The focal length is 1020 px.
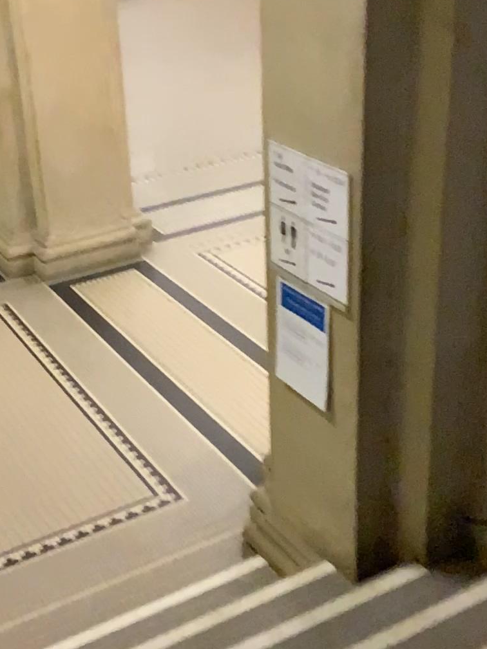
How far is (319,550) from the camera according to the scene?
3.75 metres

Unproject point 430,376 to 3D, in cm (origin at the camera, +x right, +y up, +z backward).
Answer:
(58, -16, -317)

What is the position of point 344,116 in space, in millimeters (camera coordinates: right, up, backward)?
(289, 601, -2921)

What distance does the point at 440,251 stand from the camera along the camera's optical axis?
2.96 metres

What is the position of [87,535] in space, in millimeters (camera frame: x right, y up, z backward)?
(-670, -908, -4407)

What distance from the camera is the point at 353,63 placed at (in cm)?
282

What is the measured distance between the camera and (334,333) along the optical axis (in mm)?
3249

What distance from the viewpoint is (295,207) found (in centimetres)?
324

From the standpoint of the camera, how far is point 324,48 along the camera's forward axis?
2916 mm

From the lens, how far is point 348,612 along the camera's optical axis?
334cm

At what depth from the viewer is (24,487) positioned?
4711mm

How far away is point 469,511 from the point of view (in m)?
3.43
